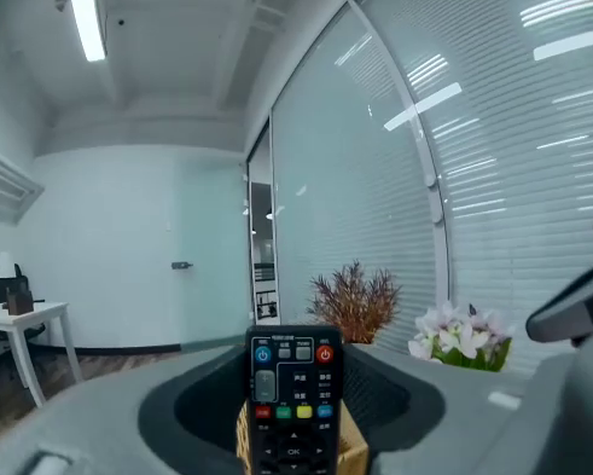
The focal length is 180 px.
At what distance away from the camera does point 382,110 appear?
0.569m

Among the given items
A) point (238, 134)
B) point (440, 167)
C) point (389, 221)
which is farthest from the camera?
point (238, 134)

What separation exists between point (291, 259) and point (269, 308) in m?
1.611

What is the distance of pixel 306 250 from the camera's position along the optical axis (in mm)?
997

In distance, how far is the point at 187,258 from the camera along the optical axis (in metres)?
1.872

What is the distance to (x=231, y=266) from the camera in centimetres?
207.5

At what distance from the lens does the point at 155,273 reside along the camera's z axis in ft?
5.527

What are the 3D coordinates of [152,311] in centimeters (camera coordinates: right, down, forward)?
(-159.8, 77.4, 159.8)

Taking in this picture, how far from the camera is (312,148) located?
968 millimetres

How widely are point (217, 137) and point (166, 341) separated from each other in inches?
104.57

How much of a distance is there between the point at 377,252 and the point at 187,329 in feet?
6.990

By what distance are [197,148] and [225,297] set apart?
1.937 metres

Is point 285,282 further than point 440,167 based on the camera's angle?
Yes

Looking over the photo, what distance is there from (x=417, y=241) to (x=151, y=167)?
2634 mm

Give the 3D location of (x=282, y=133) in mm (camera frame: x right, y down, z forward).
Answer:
(-108, -803, 1331)

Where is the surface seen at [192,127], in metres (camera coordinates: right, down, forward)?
(-1.385, -1.528, 2.133)

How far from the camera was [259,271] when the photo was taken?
2352 mm

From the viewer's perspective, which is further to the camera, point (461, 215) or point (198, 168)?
point (198, 168)

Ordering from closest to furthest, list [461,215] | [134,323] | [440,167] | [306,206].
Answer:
1. [461,215]
2. [440,167]
3. [306,206]
4. [134,323]

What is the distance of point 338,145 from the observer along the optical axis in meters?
0.781

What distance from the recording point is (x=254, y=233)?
92.02 inches

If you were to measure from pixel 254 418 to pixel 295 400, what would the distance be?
0.095 feet

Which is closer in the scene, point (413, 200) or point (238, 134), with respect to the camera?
point (413, 200)
